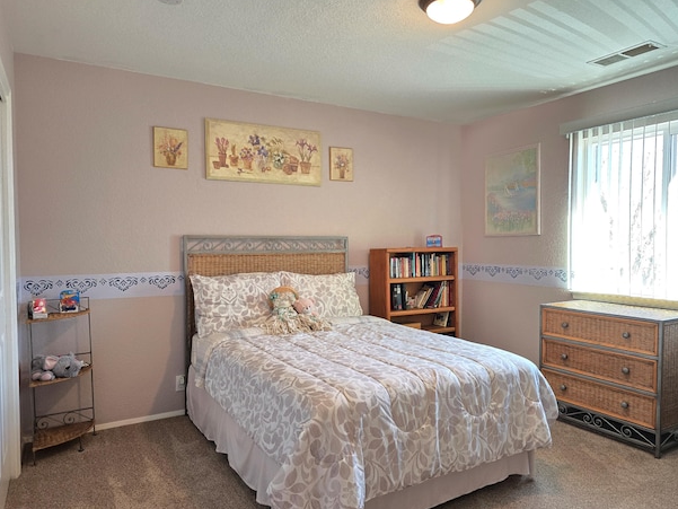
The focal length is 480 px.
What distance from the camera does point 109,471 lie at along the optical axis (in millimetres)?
2670

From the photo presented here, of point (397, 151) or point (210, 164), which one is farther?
point (397, 151)

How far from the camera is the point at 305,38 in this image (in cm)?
282

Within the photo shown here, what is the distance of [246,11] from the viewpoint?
2.49 metres

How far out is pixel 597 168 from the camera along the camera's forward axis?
11.7 ft

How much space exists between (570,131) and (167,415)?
367 cm

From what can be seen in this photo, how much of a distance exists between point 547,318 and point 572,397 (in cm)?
56

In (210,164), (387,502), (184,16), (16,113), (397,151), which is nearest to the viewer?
(387,502)

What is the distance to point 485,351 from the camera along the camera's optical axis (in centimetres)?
261

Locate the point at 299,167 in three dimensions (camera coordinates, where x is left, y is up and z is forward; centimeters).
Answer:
(32, 71, 398)

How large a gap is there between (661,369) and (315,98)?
3088 millimetres

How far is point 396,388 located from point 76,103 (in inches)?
108

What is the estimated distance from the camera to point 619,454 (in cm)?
281

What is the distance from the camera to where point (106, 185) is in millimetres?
3275

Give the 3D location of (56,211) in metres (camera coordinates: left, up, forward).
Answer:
(1.80, 0.27, 3.13)

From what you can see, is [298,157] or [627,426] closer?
[627,426]

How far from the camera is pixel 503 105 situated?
4160 mm

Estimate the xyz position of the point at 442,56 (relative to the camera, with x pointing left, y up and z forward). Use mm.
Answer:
(-664, 1260, 3089)

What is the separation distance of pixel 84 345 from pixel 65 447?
2.06 ft

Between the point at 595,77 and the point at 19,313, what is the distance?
4.10 metres

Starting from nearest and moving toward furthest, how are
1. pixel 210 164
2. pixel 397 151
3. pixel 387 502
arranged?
pixel 387 502 → pixel 210 164 → pixel 397 151

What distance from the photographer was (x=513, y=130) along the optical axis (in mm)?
4257

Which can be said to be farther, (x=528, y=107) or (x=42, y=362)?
(x=528, y=107)
